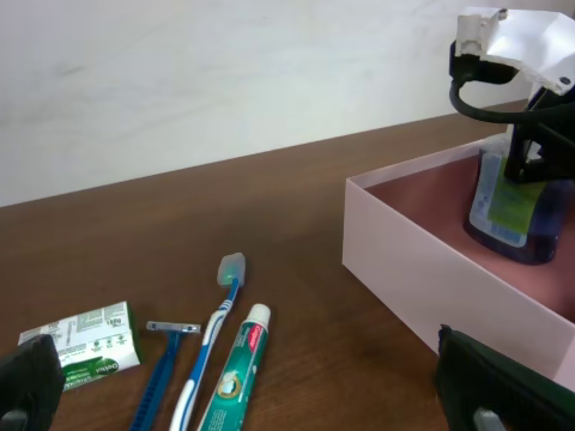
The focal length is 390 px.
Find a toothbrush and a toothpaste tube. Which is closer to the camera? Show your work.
Toothbrush: at (232, 262), depth ≈ 37.9 cm
Toothpaste tube: at (224, 413), depth ≈ 24.5 cm
Depths: 24.5 < 37.9
Answer: toothpaste tube
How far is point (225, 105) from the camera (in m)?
0.596
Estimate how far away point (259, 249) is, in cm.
42.0
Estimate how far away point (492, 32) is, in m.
0.243
